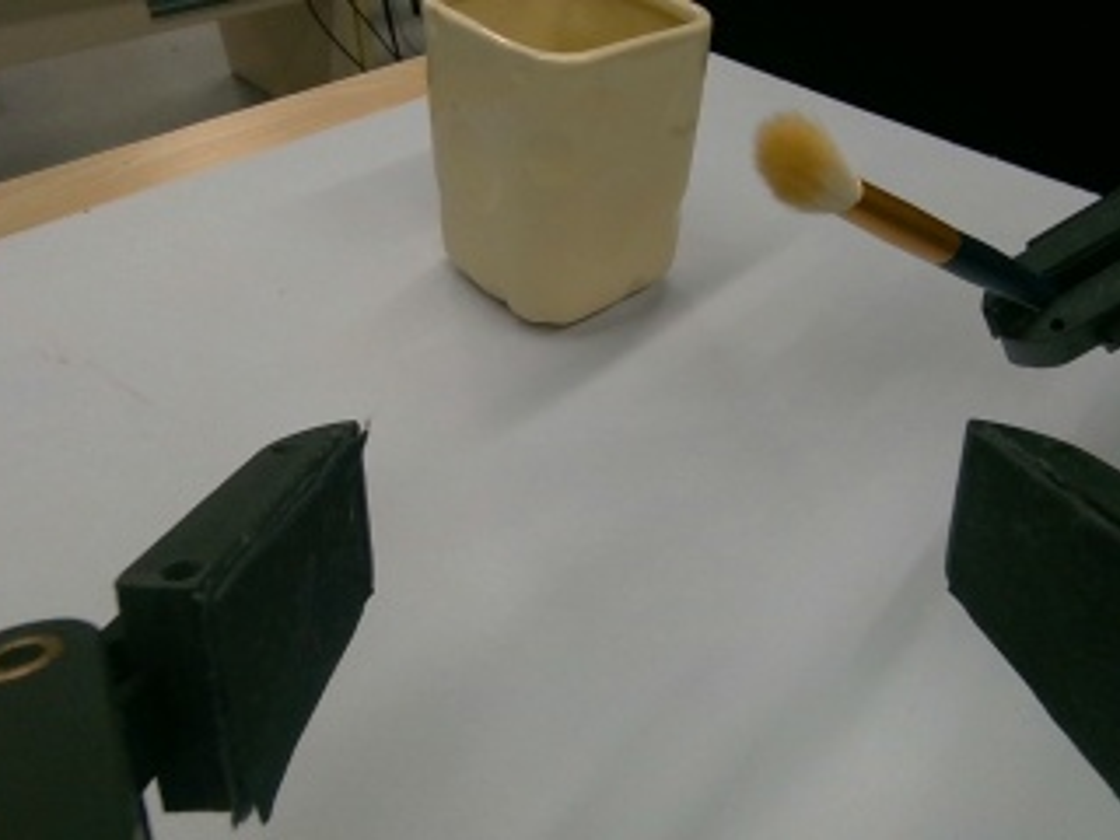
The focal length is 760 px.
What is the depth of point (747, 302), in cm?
32.7
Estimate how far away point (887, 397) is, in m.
0.289
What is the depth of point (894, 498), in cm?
25.4
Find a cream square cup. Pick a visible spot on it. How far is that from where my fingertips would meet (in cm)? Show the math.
Where the fingertips would meet: pixel (646, 470), depth: about 11.4 cm
Cream square cup: pixel (561, 78), depth: about 22.9 cm
Forward = object depth - fingertip depth = 22.9 - 11.4 = 11.5 cm
Right of the fingertips: about -1.6 cm
Down from the fingertips: about -11.1 cm
Total distance = sqrt(forward^2 + right^2 + down^2) = sqrt(11.5^2 + (-1.6)^2 + (-11.1)^2) = 16.1 cm
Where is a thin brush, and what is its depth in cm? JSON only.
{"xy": [810, 176], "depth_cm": 10.8}
